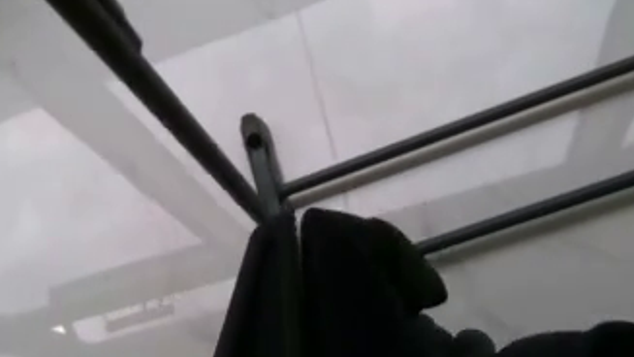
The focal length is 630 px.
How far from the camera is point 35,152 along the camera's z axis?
0.88m

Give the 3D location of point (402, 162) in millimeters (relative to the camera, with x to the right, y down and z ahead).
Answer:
(100, -18, 790)

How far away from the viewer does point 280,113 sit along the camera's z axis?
0.84 m

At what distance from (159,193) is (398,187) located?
0.31m

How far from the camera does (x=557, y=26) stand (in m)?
0.81

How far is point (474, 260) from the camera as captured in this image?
732 millimetres

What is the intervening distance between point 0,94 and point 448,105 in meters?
0.65

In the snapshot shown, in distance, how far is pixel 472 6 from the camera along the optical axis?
84.4cm

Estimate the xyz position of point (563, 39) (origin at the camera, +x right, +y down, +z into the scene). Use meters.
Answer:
(0.289, -0.162, 0.808)

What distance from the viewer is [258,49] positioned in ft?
2.89

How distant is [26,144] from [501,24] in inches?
26.17

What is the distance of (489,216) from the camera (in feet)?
2.46

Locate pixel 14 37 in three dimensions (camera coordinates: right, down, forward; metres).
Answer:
(-0.476, -0.222, 0.962)

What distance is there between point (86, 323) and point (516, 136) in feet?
1.90

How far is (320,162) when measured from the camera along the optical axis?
0.81 metres

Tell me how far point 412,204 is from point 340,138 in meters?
0.12

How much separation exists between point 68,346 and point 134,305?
0.10 m

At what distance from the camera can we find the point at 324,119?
826mm
